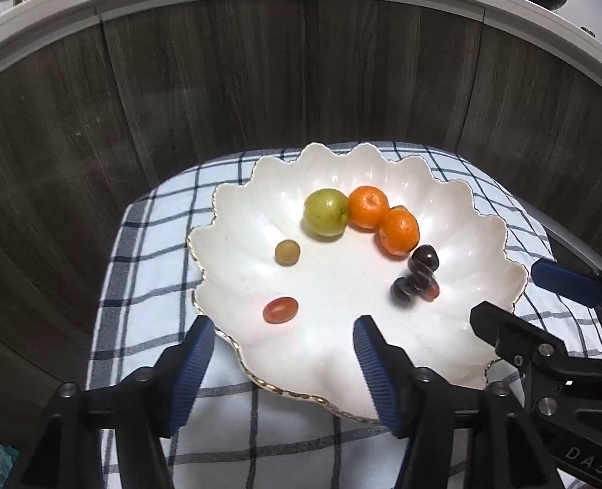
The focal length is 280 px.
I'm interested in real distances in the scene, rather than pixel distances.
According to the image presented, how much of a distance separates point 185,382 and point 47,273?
41.9 centimetres

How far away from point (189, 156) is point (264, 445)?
0.459 m

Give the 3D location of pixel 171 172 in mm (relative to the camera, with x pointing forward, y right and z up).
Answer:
(441, -226, 129)

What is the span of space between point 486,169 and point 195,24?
0.598 meters

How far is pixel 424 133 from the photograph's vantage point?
1.676ft

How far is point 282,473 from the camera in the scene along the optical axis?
0.144 metres

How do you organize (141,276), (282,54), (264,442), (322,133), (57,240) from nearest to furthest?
(264,442) < (141,276) < (57,240) < (282,54) < (322,133)

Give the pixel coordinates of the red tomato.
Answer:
[280,309]

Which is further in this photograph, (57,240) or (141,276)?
(57,240)

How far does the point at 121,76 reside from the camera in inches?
10.88

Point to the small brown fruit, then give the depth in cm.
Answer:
[287, 252], 25.8 cm

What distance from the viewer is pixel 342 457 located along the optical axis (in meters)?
0.154

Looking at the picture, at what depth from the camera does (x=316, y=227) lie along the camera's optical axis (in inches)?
10.57

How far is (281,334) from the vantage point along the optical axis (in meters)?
0.209

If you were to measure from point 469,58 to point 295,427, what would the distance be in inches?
23.16

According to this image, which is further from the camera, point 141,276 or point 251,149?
point 251,149

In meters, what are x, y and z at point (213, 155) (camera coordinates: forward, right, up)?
(0.504, -0.169, 0.173)

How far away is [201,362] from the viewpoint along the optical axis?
0.308 ft

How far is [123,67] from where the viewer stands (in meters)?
0.271
